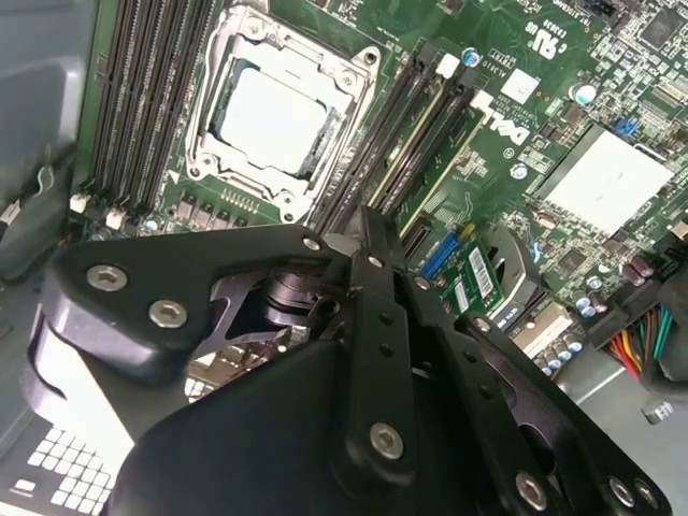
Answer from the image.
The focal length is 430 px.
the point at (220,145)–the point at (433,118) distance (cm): 10.6
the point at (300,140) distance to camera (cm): 21.0
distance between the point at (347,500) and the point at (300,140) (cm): 17.6
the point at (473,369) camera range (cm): 9.4
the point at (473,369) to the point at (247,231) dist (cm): 6.4
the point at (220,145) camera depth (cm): 21.5
